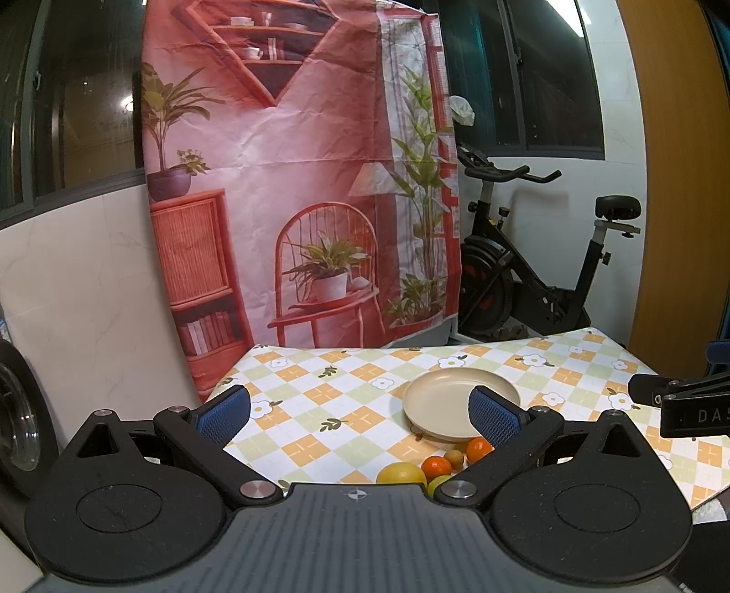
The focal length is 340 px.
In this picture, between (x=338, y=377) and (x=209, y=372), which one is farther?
(x=209, y=372)

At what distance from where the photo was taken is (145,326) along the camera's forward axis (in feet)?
3.458

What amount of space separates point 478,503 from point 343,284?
1149 mm

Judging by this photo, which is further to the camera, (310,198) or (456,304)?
(456,304)

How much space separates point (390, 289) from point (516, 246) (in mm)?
843

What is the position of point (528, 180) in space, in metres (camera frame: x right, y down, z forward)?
(0.867, -0.652, 1.497)

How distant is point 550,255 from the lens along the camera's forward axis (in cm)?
152.6

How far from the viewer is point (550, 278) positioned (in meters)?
1.552

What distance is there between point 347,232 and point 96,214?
0.894 m

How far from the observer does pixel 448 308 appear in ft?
5.203

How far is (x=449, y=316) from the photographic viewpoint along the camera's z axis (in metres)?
1.602

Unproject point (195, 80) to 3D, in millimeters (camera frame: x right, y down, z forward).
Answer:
(-452, -633, 710)

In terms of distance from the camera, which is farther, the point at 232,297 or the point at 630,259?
the point at 630,259

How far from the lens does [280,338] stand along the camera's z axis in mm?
1091

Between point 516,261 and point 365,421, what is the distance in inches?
47.69

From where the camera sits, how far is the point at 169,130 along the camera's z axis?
2.351 feet

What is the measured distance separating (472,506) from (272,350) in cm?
78.8

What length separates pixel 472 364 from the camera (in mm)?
669

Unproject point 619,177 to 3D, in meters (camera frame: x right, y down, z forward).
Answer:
(1.168, -0.588, 1.105)

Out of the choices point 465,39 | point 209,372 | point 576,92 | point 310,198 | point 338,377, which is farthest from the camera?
point 465,39

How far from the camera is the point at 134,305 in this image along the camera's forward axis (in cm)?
101.8

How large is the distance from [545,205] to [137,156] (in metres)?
1.809

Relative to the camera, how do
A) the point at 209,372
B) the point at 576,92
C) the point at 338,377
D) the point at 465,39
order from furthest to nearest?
the point at 465,39
the point at 576,92
the point at 209,372
the point at 338,377
